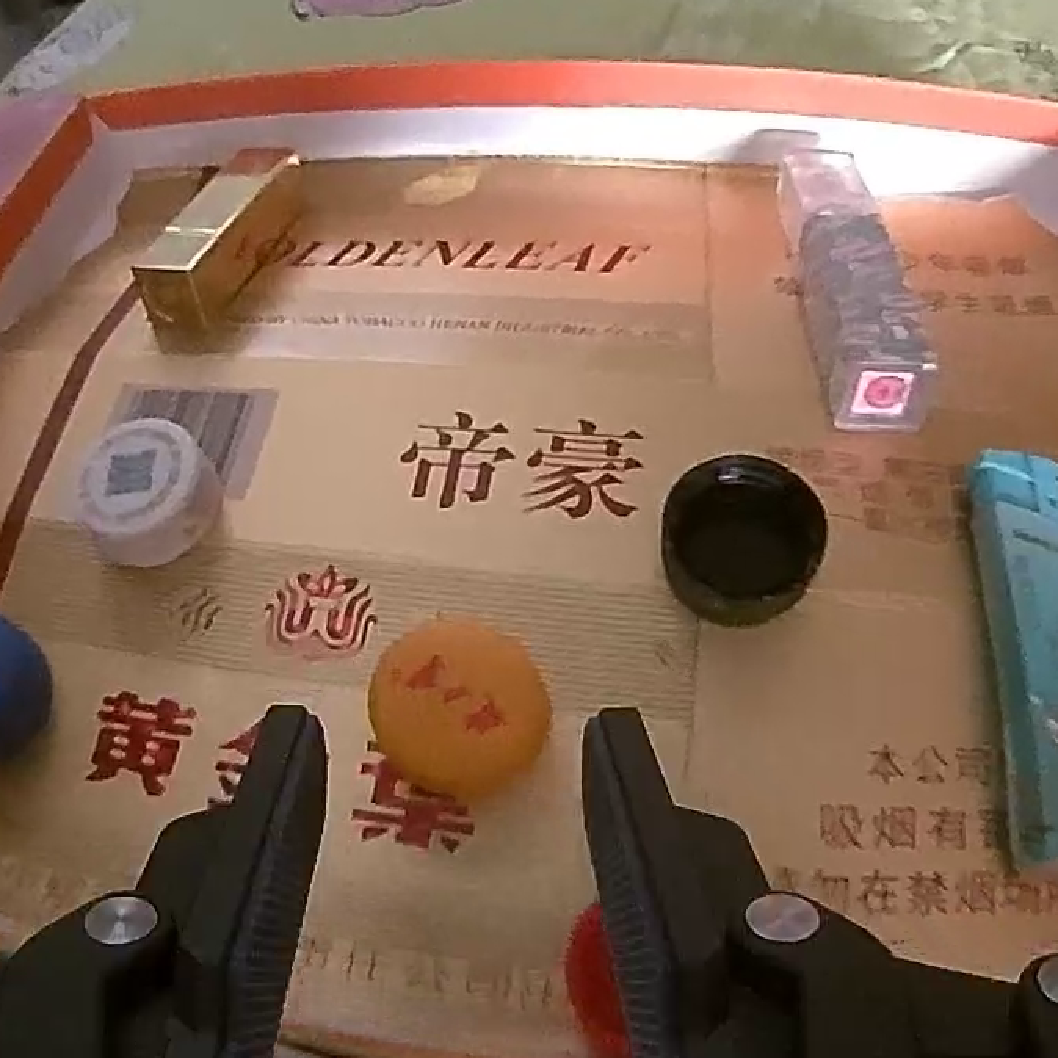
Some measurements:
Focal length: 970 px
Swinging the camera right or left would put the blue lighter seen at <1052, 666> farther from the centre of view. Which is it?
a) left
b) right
a)
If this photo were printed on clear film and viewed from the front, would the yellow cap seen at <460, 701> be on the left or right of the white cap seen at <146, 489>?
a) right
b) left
a)
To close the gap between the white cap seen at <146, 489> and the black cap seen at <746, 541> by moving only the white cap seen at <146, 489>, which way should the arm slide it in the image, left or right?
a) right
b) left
a)
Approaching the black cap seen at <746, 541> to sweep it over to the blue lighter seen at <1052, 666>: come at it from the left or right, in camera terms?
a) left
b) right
a)
